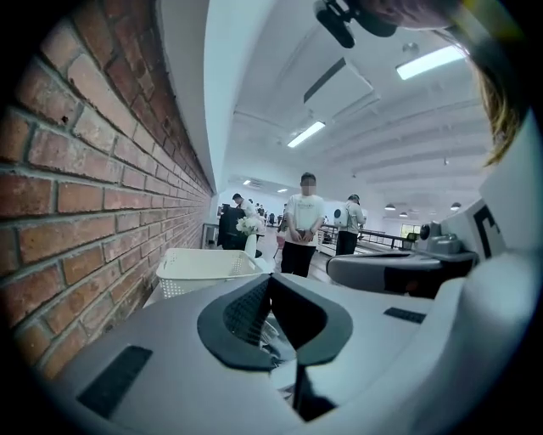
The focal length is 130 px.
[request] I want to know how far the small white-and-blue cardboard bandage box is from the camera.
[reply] There isn't a small white-and-blue cardboard bandage box in this view.
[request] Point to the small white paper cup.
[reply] This image doesn't seem to have a small white paper cup in it.
